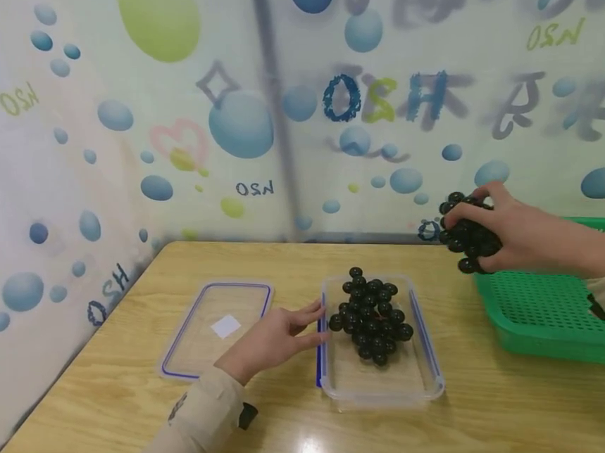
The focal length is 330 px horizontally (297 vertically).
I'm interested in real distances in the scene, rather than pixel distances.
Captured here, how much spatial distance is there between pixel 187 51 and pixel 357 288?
49.3cm

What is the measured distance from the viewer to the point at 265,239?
2.517ft

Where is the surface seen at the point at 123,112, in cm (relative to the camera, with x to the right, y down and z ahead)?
(-32.7, -23.1, 59.6)

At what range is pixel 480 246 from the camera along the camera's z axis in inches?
15.55

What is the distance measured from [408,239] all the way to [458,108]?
0.996 ft

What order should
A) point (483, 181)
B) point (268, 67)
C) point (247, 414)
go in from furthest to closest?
point (483, 181)
point (268, 67)
point (247, 414)

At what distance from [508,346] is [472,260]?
0.571 feet

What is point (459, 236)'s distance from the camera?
411 millimetres

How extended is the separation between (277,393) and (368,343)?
0.148m

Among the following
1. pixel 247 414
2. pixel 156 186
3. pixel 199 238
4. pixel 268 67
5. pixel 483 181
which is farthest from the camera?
pixel 199 238

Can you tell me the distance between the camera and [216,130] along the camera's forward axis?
59.8 centimetres

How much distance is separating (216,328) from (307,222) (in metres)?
0.299

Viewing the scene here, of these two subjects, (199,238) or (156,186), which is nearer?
(156,186)

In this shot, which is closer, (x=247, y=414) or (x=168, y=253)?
(x=247, y=414)

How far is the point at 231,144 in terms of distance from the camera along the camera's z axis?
0.615 meters

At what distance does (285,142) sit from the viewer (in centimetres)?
60.1

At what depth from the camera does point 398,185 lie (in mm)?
647

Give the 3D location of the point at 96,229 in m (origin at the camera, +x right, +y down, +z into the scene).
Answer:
(-0.377, 0.007, 0.603)

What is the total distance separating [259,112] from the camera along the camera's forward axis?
0.566m

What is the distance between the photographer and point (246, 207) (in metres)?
0.707

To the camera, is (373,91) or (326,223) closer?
(373,91)

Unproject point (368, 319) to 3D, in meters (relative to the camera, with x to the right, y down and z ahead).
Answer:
(0.095, 0.152, 0.495)

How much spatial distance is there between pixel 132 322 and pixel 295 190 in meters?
0.404
